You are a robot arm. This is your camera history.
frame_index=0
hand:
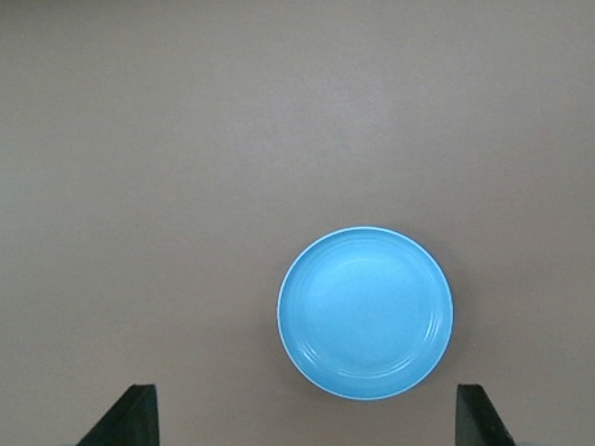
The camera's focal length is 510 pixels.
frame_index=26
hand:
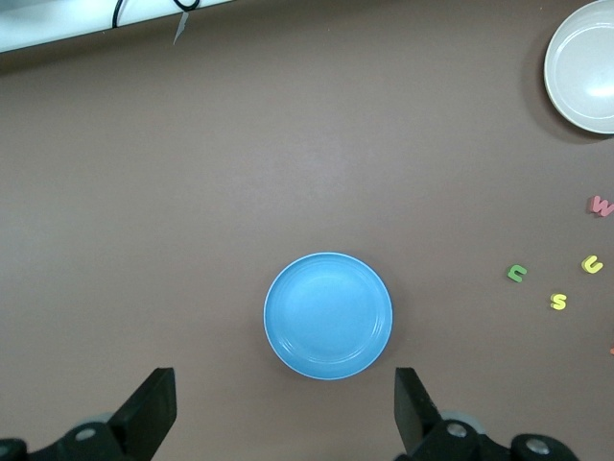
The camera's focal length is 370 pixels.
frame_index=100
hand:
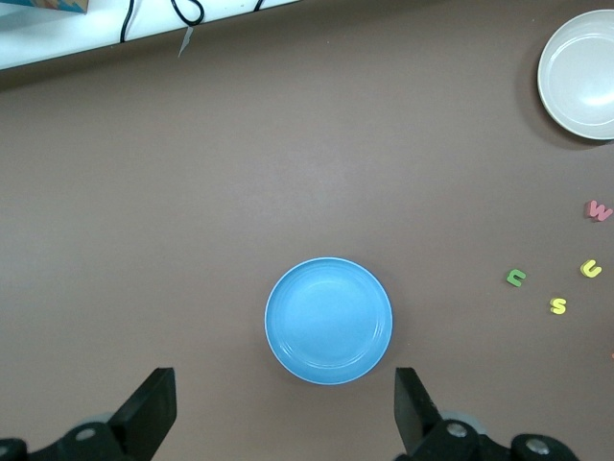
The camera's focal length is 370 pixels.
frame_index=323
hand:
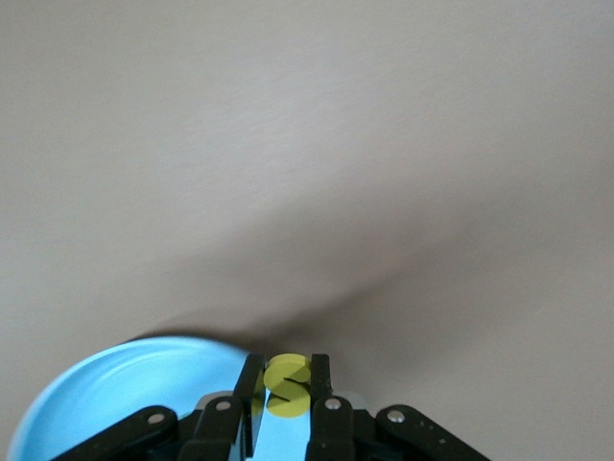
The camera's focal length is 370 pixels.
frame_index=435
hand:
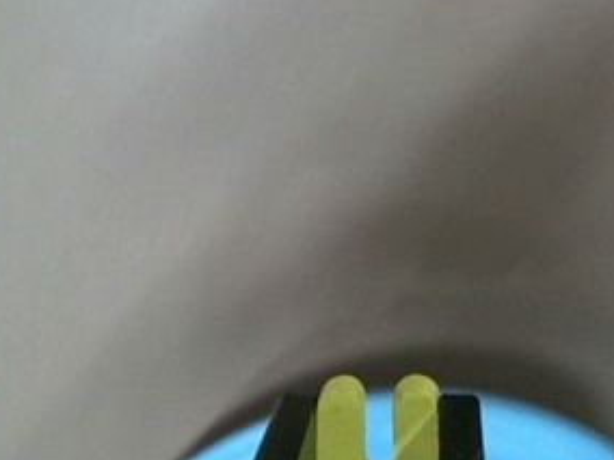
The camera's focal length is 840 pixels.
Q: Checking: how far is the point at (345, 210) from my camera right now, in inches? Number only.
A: 9.4
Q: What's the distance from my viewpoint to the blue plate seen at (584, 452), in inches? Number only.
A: 9.1
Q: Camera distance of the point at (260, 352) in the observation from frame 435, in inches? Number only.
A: 10.0
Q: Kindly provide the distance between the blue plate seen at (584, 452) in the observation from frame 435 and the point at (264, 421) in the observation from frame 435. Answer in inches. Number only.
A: 3.5
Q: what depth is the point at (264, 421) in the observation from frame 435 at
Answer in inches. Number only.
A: 9.5
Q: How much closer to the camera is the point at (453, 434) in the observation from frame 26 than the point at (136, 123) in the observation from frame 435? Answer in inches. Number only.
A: 5.2
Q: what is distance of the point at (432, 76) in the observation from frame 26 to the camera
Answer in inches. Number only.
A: 22.6
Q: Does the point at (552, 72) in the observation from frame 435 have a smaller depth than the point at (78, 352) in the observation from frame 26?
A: Yes
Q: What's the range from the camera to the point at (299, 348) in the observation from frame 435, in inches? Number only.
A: 10.0
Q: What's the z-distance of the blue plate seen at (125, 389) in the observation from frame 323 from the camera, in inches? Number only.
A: 9.3
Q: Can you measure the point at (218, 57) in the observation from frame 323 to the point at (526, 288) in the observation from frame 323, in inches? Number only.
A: 9.5
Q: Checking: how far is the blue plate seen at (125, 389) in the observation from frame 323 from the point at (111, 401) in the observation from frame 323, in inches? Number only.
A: 0.5
